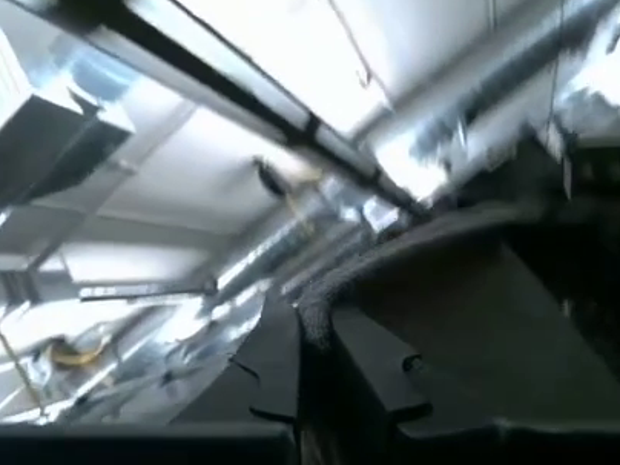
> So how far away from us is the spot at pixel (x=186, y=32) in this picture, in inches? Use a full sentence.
Looking through the camera, the spot at pixel (x=186, y=32) is about 48.4 inches away.
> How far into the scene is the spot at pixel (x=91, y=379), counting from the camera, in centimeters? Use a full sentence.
The range from the camera to the spot at pixel (x=91, y=379) is 402.8 centimeters.
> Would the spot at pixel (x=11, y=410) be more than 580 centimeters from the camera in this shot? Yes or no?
no
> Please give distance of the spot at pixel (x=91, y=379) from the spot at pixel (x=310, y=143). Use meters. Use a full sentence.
The actual distance between the spot at pixel (x=91, y=379) and the spot at pixel (x=310, y=143) is close to 3.126 meters.
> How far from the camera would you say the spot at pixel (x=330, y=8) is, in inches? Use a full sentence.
The spot at pixel (x=330, y=8) sits 105.3 inches from the camera.
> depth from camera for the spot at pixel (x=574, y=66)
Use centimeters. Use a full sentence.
The range from the camera to the spot at pixel (x=574, y=66) is 408.2 centimeters.
